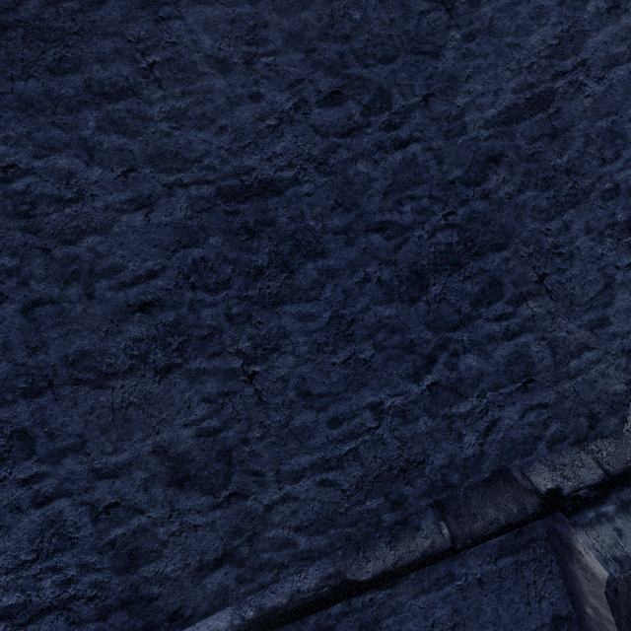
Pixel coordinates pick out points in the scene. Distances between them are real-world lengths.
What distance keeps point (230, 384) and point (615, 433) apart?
238 centimetres

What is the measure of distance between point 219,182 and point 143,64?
821 millimetres

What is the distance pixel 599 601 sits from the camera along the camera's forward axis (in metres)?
1.71

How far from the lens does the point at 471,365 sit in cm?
196

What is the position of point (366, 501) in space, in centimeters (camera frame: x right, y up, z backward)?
(30, -108, -184)

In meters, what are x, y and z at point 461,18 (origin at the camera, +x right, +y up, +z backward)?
(0.94, 1.91, -2.02)

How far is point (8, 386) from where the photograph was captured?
165 centimetres

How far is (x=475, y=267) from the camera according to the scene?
1.98 meters

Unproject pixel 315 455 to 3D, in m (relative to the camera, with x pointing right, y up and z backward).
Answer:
(0.00, -0.80, -1.81)

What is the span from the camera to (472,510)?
1817 mm

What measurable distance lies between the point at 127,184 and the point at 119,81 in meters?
0.62

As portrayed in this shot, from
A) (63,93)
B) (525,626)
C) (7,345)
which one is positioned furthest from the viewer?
(525,626)

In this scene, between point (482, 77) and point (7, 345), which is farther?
point (482, 77)

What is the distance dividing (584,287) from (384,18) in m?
2.12

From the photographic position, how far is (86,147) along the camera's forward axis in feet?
5.83

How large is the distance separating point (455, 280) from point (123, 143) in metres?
2.12

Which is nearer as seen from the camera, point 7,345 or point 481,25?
point 7,345

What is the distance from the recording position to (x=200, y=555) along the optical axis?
1.71 meters

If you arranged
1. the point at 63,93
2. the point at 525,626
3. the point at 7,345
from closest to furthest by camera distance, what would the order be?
1. the point at 7,345
2. the point at 63,93
3. the point at 525,626

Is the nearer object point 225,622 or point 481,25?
point 225,622

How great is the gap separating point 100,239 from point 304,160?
1254 mm

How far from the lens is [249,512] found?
68.9 inches

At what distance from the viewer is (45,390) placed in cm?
167
